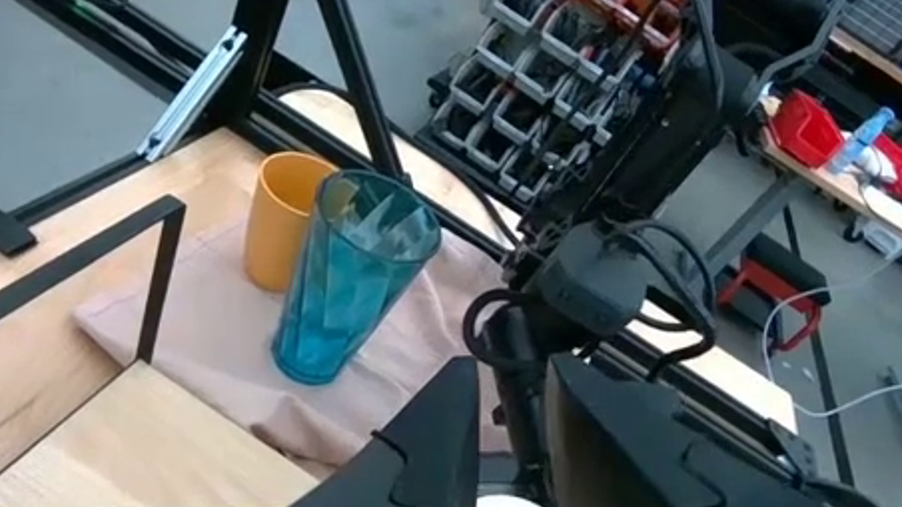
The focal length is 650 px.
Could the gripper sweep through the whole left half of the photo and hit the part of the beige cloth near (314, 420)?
yes
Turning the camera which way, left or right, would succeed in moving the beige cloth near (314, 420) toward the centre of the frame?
left
